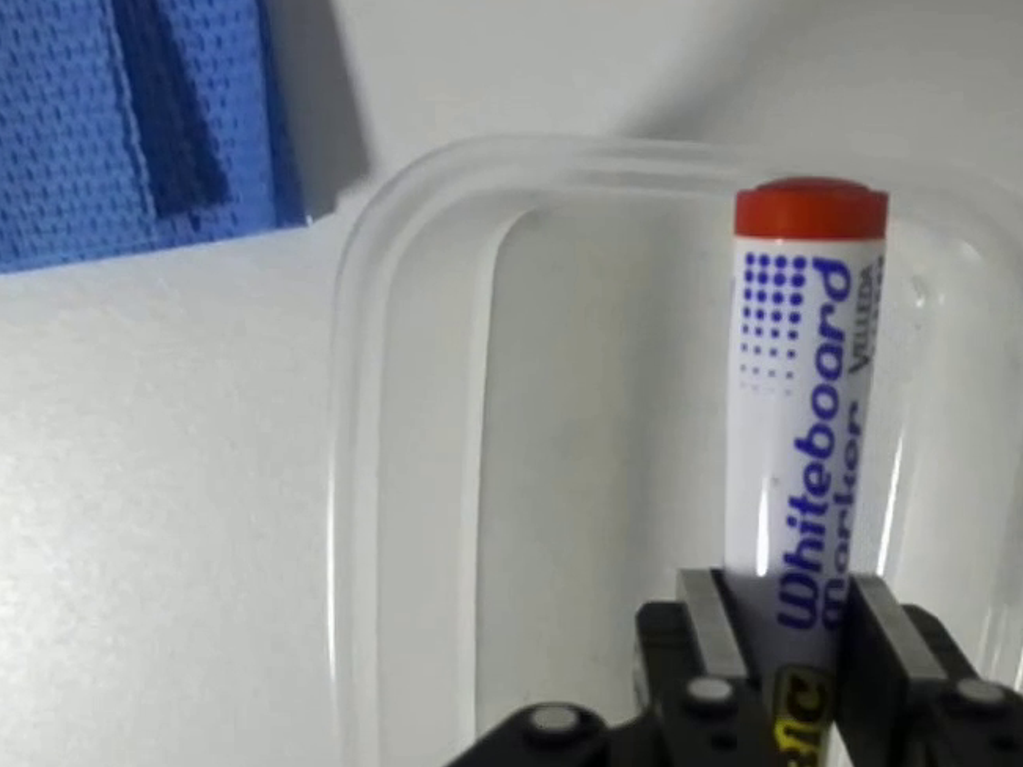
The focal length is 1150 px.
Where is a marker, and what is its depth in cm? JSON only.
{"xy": [806, 219], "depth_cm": 14.0}
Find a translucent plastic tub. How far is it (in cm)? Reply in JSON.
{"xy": [533, 293], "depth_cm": 22.7}
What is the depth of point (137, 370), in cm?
24.0
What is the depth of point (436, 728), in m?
0.265
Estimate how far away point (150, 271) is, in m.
0.232
